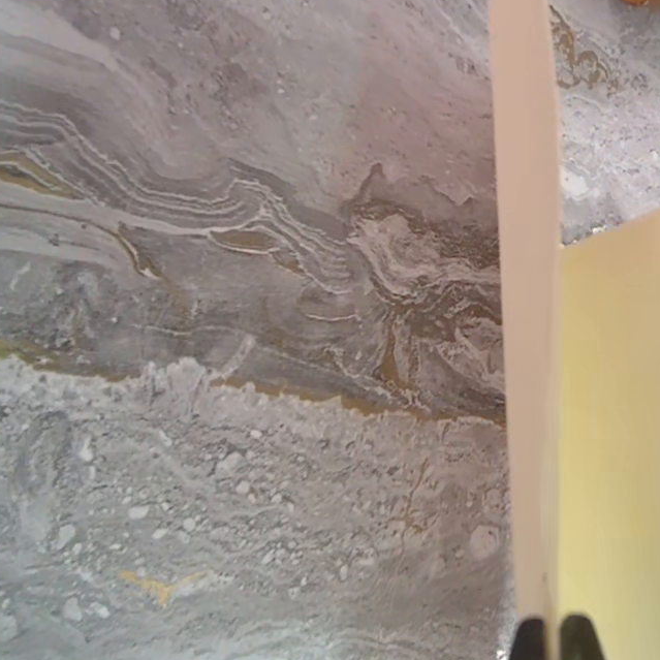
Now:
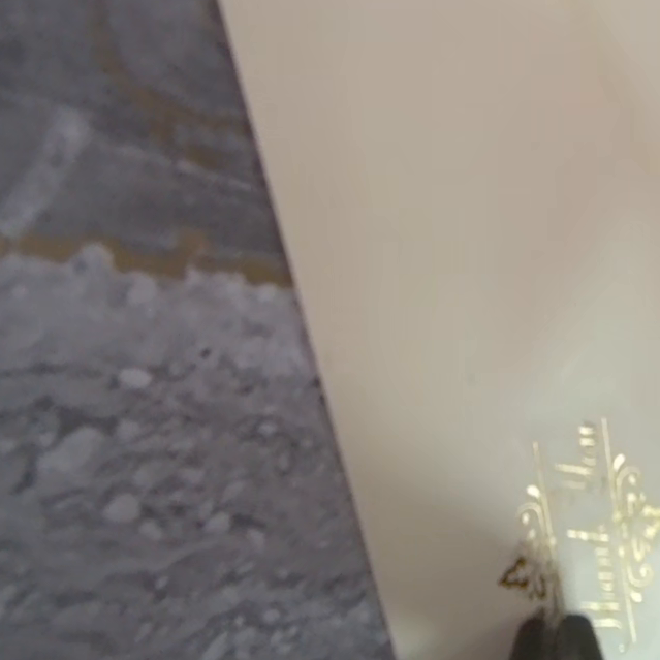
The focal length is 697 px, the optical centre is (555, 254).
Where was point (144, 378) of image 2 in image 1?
[258, 434]
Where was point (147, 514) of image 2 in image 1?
[251, 491]
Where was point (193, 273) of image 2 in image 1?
[281, 394]
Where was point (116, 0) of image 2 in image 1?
[269, 298]
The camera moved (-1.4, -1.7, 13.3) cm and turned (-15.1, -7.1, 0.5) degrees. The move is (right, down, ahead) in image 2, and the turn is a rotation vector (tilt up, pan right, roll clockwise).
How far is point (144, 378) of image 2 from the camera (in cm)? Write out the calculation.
Match in image 1: (258, 434)
Lens distortion: small, but non-square pixels can throw off triangulation
Depth by eye ≈ 7.2 cm
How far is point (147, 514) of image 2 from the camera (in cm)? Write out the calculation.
Match in image 1: (251, 491)
Lens distortion: small, but non-square pixels can throw off triangulation
Depth by eye ≈ 7.4 cm
